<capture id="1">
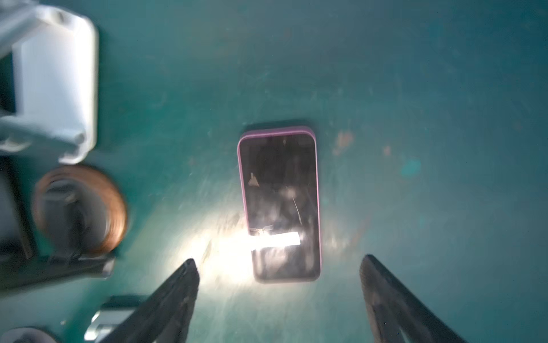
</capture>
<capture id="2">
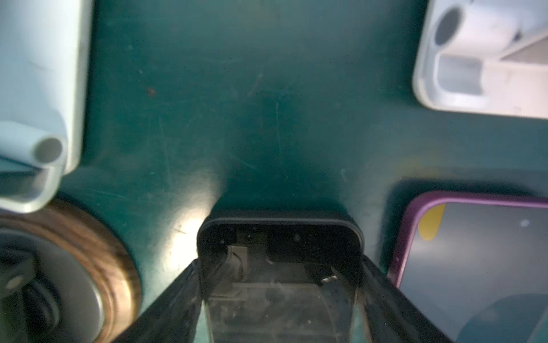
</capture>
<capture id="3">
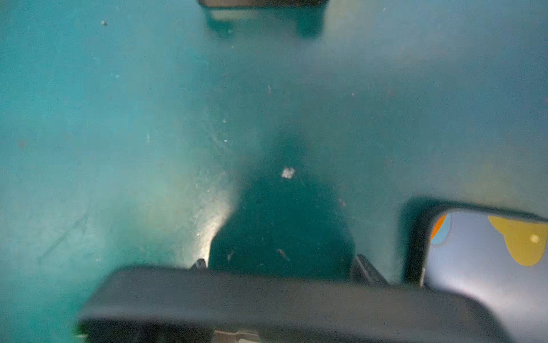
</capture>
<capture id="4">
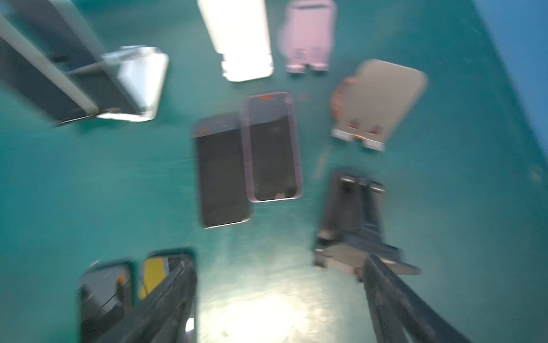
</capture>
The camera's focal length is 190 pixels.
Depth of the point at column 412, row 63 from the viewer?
Somewhere near 29.5 centimeters.

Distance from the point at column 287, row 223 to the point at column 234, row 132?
roughly 14.7 centimeters

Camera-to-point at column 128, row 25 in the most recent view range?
Around 34.3 centimeters.

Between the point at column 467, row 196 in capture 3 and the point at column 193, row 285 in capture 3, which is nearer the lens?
Pretty sure it's the point at column 193, row 285 in capture 3.

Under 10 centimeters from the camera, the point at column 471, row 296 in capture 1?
No

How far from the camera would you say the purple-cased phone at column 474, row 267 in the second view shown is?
9.4 centimeters.

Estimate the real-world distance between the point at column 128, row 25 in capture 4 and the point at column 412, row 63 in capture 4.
Straight line: 48.4 centimeters.

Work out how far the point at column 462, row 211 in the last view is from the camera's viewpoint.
The camera is 25.3 centimeters from the point at column 462, row 211 in the last view.

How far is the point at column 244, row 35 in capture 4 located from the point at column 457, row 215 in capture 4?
Somewhere around 35.9 centimeters.

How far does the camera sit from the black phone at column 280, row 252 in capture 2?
Looks like 8.3 centimeters.

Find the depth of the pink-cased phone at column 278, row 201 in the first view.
It's 19.1 centimeters away.

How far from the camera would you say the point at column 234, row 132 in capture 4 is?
I'd estimate 28.9 centimeters.

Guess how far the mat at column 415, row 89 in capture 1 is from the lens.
Estimated at 17.1 centimeters.

